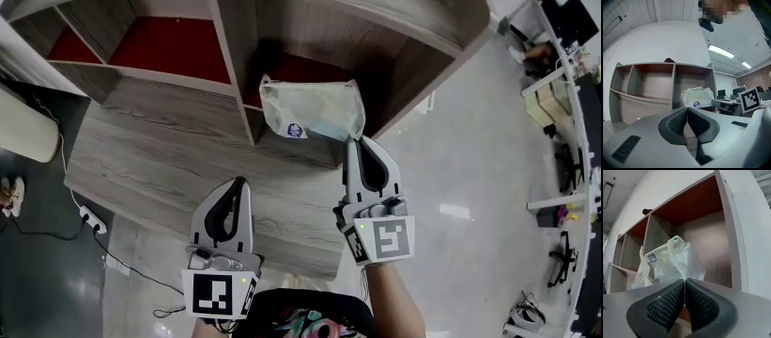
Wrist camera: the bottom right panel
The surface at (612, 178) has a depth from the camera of 129.3 centimetres.
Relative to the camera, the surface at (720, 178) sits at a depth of 12.7 centimetres.
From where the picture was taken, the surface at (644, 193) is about 92.5 centimetres away.
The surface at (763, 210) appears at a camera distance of 18.3 centimetres.
